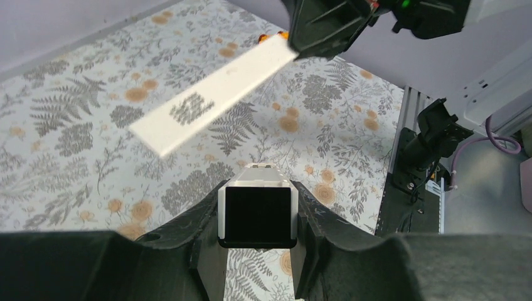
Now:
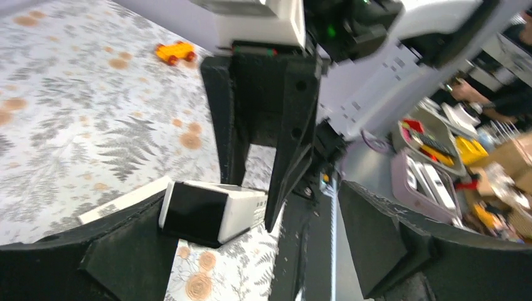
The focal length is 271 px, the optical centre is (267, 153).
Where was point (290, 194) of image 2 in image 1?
[389, 185]
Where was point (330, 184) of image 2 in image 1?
[437, 182]
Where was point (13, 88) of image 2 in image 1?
[148, 72]
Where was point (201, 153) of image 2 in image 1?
[297, 137]
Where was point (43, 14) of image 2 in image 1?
[171, 13]
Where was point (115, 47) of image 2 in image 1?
[224, 38]
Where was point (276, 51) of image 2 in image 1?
moved
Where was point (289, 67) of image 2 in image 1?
moved
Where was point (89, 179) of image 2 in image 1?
[200, 150]
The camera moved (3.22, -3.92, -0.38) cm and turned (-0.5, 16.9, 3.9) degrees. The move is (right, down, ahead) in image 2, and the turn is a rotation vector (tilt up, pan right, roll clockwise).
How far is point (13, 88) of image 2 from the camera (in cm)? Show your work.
Match in image 1: (148, 72)
Lens distortion: small
With the camera's turn undone = (148, 72) rotated by (0.5, -16.9, -3.9) degrees = (27, 65)
Shift in y = 65 - 88 = -23 px
Pixels from centre = 65 - 153 = -88 px
Depth = (focal length · move down - pixels from centre · move ahead) / shift = (271 · (-3.92) - (-88) · (-0.38)) / (-23) = (-1062.32 - 33.44) / (-23) = -1095.76 / (-23) = 47.6 cm
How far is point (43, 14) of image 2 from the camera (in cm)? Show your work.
Match in image 1: (171, 13)
Lens distortion: small
With the camera's turn undone = (171, 13) rotated by (0.5, -16.9, -3.9) degrees = (54, -4)
Shift in y = -4 - 14 = -18 px
Pixels from centre = -4 - 153 = -157 px
Depth = (focal length · move down - pixels from centre · move ahead) / shift = (271 · (-3.92) - (-157) · (-0.38)) / (-18) = (-1062.32 - 59.66) / (-18) = -1121.98 / (-18) = 62.3 cm
